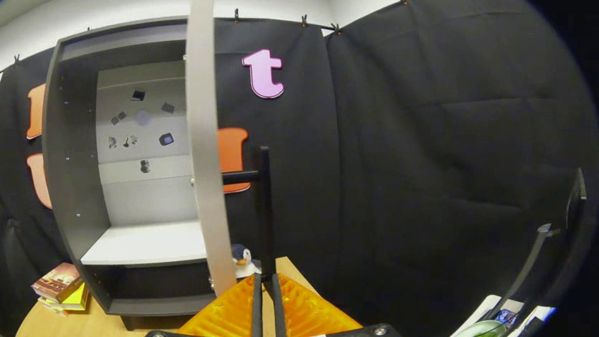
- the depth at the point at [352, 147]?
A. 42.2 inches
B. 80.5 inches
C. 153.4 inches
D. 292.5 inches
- A.
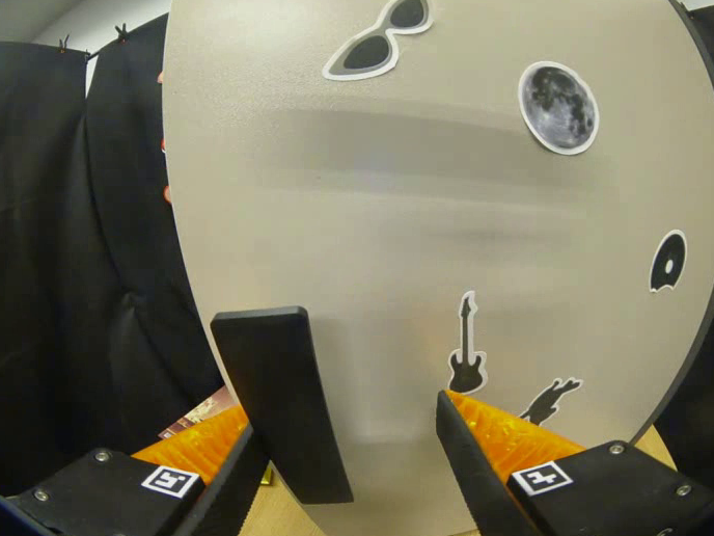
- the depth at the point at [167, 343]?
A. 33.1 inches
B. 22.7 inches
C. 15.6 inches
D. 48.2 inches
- A.
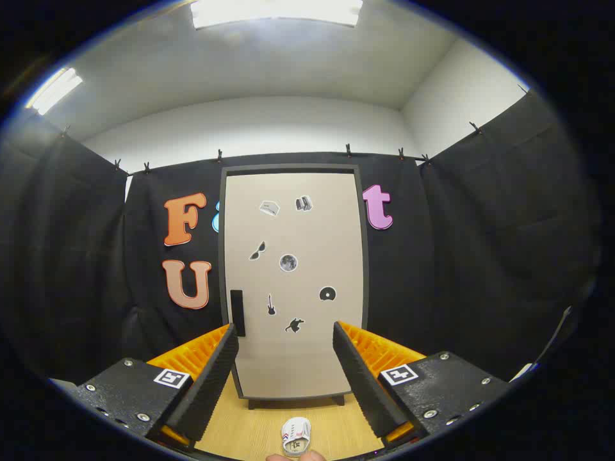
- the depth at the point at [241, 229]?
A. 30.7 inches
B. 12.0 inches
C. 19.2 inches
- C.
